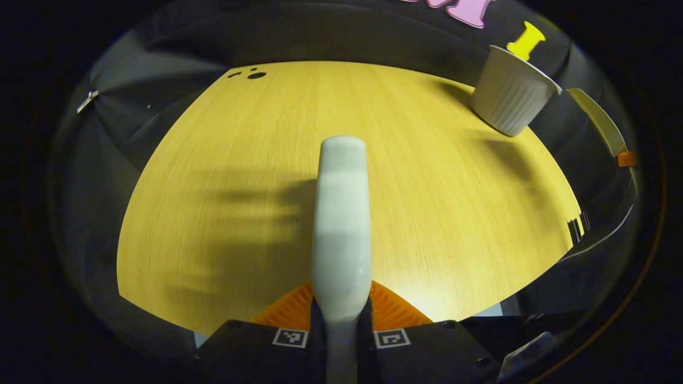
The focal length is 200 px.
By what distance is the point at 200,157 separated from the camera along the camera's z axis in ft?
0.83

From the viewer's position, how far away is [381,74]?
1.604 feet

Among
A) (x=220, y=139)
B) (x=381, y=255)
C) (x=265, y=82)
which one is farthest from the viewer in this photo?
(x=265, y=82)

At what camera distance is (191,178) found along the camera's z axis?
22.9 centimetres

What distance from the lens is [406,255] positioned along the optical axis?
0.662 ft

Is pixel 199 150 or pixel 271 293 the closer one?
pixel 271 293

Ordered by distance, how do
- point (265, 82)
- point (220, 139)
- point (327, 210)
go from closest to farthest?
point (327, 210)
point (220, 139)
point (265, 82)

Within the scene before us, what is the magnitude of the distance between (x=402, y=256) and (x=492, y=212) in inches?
7.21

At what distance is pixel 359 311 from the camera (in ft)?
0.31

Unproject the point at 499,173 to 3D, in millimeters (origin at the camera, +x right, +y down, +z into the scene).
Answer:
(315, -41, 299)

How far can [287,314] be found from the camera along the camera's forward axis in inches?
3.43

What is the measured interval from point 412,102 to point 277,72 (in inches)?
15.34

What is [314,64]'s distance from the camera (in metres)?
0.50

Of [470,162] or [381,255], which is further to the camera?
[470,162]

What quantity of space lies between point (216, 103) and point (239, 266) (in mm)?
407

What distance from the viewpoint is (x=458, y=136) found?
345 mm

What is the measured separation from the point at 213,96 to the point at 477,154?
622mm

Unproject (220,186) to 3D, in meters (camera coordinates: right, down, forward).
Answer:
(-0.161, -0.008, 0.227)

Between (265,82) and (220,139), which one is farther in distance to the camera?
(265,82)

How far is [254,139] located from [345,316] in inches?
11.59

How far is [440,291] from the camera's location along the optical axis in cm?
17.7

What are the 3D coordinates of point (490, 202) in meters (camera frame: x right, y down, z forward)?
(0.246, 0.019, 0.257)

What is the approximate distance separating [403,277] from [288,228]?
0.462 feet
